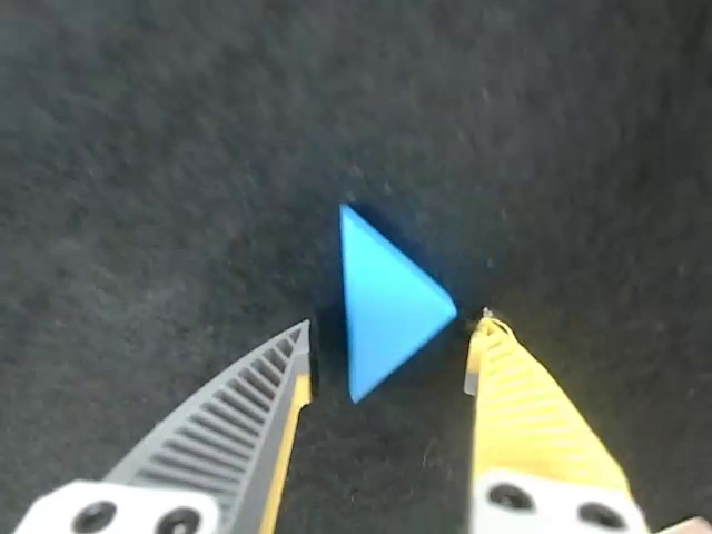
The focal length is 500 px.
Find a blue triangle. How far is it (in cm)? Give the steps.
Pixel: (398, 308)
Edge pixels: (346, 304), (451, 298)
Apparent size = √((451 - 346)² + (304 - 298)²) = 105 px
Physical size ≈ 2.3 cm
Depth = focal length × physical size / apparent size = 500 × 2.3 / 105 = 11.0 cm
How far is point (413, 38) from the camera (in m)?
0.091
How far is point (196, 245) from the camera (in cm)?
11.3
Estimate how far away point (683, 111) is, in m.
0.097
